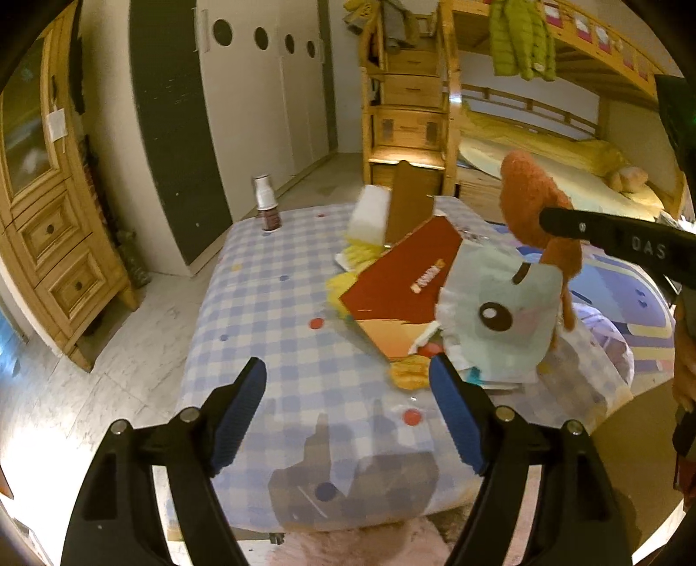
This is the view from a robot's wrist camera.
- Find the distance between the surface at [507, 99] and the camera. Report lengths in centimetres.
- Maybe 170.4 cm.
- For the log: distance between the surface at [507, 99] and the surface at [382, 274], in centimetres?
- I get 281.8 cm.
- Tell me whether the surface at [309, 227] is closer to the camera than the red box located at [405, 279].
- no
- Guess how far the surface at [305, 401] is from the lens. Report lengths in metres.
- The camera is 0.200 m from the surface at [305, 401].
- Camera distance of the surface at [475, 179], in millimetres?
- The depth is 1163 mm.
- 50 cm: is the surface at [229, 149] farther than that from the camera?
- yes
